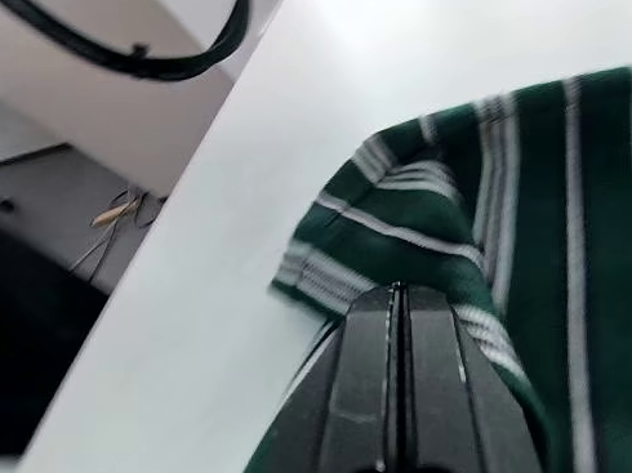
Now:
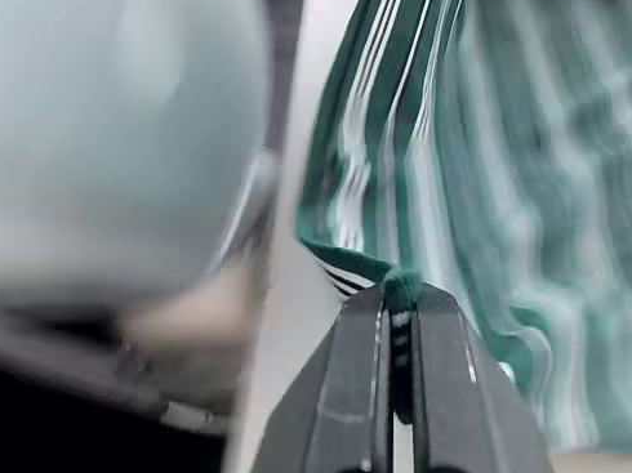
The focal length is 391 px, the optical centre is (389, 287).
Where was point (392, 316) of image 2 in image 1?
on the gripper
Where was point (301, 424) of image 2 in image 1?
on the gripper
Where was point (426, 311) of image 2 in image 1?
on the gripper
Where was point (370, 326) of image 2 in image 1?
on the gripper
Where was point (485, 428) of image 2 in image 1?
on the gripper
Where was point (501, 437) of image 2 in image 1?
on the gripper
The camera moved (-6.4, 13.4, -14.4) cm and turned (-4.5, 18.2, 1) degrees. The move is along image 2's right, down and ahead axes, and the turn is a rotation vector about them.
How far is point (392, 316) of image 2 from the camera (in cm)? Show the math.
Same point in image 1: it moves with the camera, so can't triangulate
Estimated depth ≈ 7.9 cm
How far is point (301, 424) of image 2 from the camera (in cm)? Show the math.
Same point in image 1: it moves with the camera, so can't triangulate
Estimated depth ≈ 5.8 cm
